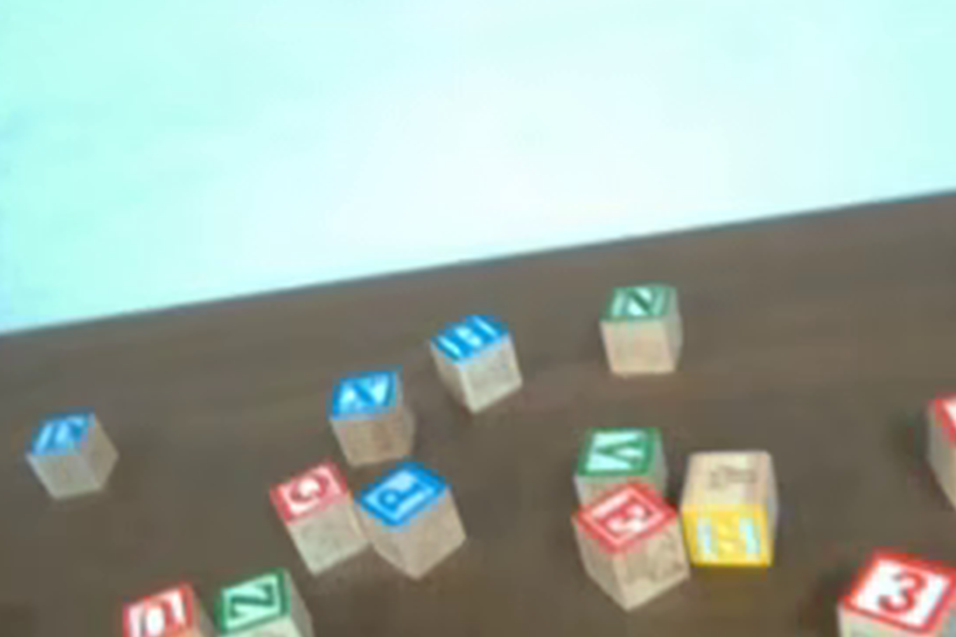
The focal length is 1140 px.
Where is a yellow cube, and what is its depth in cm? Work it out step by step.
Pixel: (726, 502)
Endpoints: (728, 453), (728, 565)
Span in the image = 565 - 453 = 112 px
Actual span ≈ 4.2 cm
Depth = focal length · actual span / span in the image = 1140 · 4.2 / 112 = 42.8 cm
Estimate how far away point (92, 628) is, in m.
0.511
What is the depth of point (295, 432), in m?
0.582
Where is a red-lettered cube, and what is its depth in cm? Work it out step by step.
Pixel: (625, 526)
Endpoints: (606, 494), (657, 597)
Span in the image = √((657 - 606)² + (597 - 494)²) = 115 px
Actual span ≈ 4.4 cm
Depth = focal length · actual span / span in the image = 1140 · 4.4 / 115 = 43.6 cm
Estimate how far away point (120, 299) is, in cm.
73.6
